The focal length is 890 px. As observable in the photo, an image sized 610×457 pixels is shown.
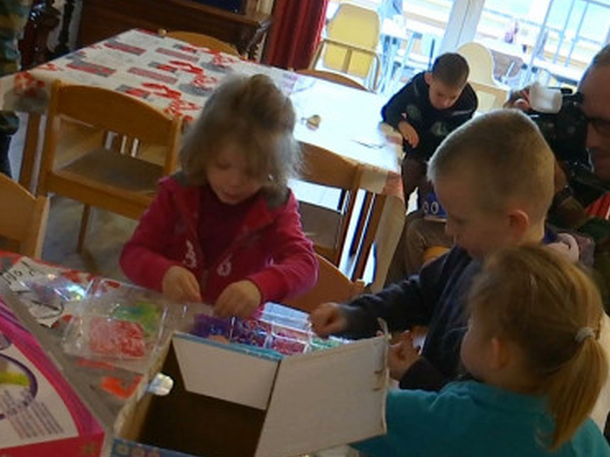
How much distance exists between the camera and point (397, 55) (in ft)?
18.0

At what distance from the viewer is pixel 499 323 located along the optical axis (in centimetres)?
110

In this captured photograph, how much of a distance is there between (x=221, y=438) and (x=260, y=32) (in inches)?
160

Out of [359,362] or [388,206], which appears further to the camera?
[388,206]

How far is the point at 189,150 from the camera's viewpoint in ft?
5.69

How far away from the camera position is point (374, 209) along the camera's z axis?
8.93ft

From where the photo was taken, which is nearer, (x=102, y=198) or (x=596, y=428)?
(x=596, y=428)

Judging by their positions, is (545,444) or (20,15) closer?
(545,444)

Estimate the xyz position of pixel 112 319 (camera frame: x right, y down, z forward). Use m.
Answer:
(-0.27, 0.13, 1.30)

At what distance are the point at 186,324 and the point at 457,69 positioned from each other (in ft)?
8.29

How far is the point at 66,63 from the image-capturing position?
2.93 meters

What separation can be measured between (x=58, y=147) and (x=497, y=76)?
317 cm

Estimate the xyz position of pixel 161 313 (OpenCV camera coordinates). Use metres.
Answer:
(-0.21, 0.13, 1.37)

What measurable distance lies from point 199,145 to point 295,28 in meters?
3.56

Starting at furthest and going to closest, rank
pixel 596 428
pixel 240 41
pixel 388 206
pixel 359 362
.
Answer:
pixel 240 41 → pixel 388 206 → pixel 596 428 → pixel 359 362

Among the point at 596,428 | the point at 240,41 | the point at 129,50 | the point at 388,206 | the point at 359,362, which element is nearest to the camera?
the point at 359,362

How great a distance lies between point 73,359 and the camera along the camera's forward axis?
1171mm

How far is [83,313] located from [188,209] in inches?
20.2

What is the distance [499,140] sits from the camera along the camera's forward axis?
1.37 m

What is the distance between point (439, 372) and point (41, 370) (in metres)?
0.60

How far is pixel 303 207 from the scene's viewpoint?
2977 mm

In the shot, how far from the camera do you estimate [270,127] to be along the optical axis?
5.59 ft

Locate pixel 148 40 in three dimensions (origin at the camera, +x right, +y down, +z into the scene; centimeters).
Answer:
(-61, -74, 360)
